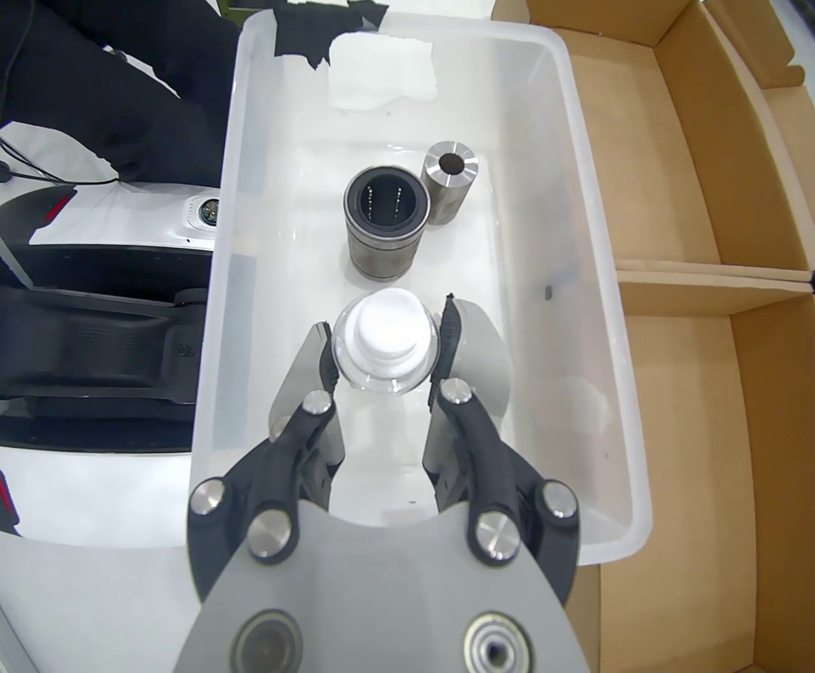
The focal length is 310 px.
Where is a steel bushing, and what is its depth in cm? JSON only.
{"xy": [449, 181], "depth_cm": 20.4}
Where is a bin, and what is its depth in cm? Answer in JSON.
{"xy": [593, 254], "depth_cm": 15.2}
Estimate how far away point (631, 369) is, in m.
0.14
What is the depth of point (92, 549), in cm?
36.8
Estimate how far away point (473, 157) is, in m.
0.21
